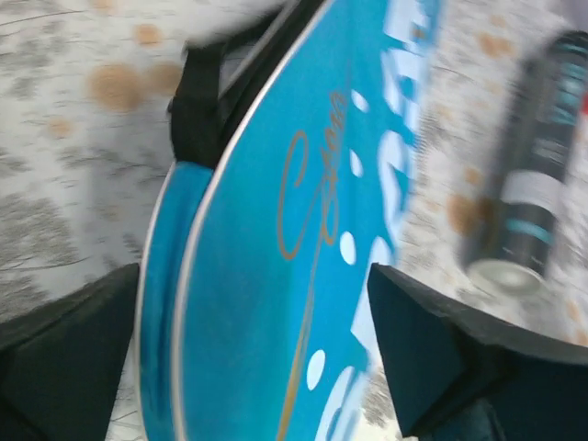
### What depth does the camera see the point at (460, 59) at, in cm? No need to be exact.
~52 cm

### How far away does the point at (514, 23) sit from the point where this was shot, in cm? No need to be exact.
~61 cm

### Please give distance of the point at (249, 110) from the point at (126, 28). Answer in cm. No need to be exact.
~18 cm

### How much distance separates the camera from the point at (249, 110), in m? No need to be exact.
~0.19 m

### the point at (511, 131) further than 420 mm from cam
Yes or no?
yes

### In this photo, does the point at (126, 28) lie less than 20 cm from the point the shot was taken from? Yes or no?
no

